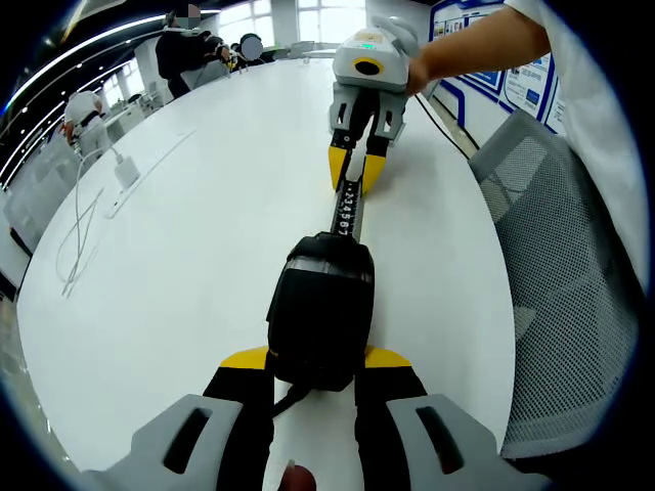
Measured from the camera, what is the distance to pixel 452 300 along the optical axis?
0.17 meters

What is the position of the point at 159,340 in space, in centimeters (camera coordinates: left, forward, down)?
(15.0, 14.5, 8.5)

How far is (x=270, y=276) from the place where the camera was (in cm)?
18.4

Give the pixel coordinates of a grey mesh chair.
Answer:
[553,266]

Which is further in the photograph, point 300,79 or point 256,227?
point 300,79

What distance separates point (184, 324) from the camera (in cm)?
15.6

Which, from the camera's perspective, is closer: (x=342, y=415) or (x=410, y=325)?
(x=342, y=415)

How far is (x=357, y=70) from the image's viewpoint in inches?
6.17

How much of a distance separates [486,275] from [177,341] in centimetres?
30.8

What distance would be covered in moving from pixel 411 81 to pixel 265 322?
303 mm

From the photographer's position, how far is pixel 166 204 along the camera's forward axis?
0.25m

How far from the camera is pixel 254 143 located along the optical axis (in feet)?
1.06

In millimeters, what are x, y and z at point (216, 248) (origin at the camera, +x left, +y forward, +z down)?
(107, 202, 0)

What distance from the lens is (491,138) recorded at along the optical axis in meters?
0.25

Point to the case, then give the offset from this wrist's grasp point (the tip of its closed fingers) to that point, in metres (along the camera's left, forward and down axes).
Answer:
(320, 309), offset (0.004, -0.037, -0.036)

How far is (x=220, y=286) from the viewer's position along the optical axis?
17.8 centimetres

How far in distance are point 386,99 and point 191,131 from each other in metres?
0.45

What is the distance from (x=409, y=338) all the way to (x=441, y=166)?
27.1cm

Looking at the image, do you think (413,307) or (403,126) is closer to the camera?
(413,307)
